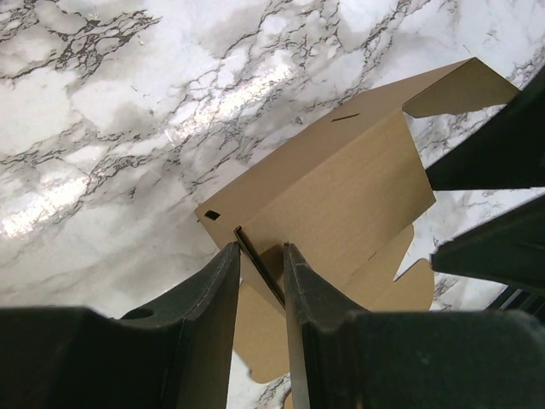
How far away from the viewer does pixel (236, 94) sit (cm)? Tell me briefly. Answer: Depth: 23.9 cm.
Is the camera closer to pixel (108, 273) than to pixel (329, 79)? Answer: Yep
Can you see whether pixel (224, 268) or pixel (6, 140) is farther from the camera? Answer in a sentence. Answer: Pixel (6, 140) is farther.
